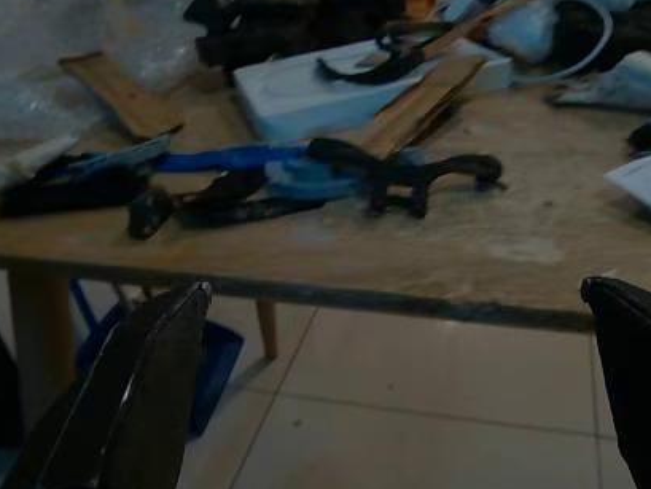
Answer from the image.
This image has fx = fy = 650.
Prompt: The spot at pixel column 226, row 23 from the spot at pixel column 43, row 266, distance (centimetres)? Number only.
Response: 27.1

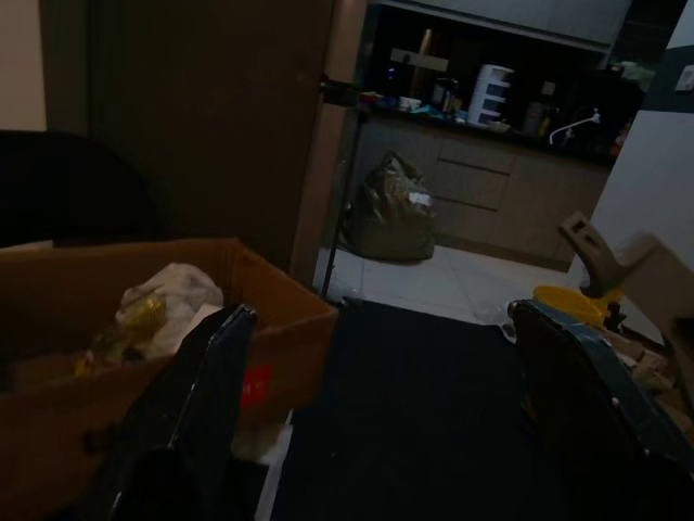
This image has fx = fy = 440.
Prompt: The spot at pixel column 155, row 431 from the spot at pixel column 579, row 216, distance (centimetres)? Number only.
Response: 23.8

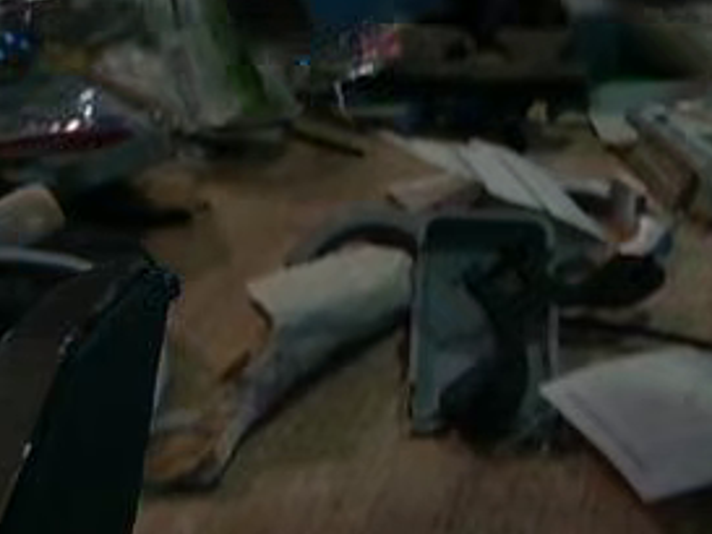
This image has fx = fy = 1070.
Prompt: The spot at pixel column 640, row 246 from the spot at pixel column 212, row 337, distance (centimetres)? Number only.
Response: 16.3

